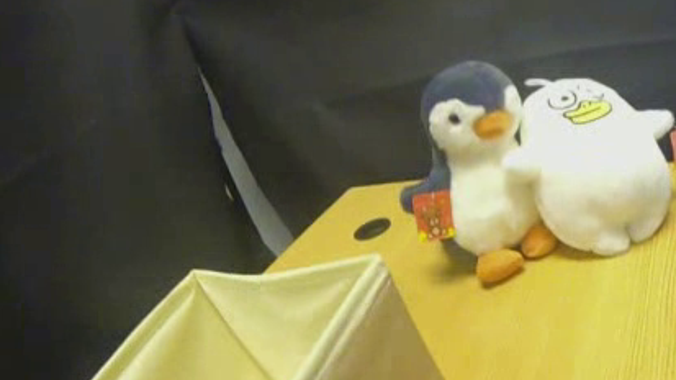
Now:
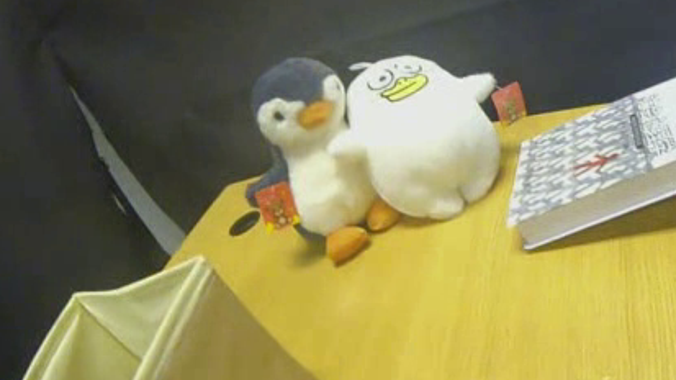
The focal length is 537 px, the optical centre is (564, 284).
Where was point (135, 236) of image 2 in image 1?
[238, 224]
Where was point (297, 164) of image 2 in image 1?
[461, 174]
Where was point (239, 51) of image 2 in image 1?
[387, 50]
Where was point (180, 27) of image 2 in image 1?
[323, 16]
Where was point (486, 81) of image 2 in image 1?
[665, 118]
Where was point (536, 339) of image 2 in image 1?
out of view
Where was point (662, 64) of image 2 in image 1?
out of view
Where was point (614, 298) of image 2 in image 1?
out of view
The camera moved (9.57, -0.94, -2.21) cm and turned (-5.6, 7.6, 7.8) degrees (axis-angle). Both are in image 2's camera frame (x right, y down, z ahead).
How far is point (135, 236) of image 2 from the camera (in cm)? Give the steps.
In image 1: (238, 224)
Lens distortion: too large to triangulate
Depth by eye ≈ 87.9 cm
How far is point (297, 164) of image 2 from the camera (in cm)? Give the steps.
In image 1: (461, 174)
Lens distortion: too large to triangulate
Depth by eye ≈ 50.6 cm
